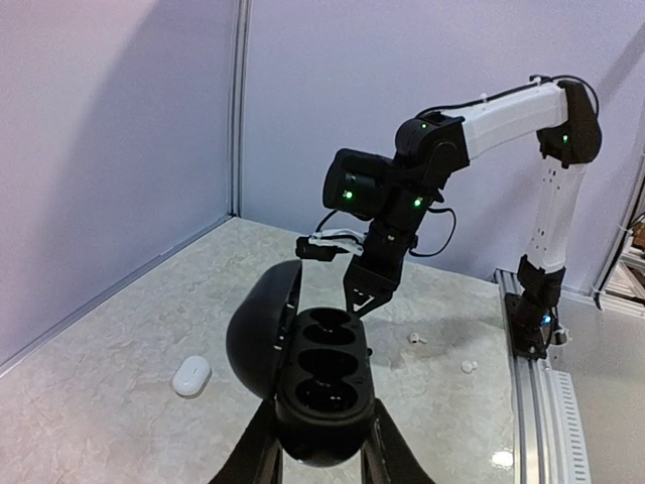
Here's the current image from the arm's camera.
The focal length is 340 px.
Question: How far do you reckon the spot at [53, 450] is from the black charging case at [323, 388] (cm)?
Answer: about 44 cm

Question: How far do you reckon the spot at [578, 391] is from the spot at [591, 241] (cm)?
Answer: about 40 cm

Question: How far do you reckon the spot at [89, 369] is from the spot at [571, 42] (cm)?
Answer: about 107 cm

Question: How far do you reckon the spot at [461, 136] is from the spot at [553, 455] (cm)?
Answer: about 44 cm

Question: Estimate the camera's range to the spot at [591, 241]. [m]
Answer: about 0.65 m

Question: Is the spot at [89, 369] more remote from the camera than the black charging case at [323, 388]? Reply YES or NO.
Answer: YES

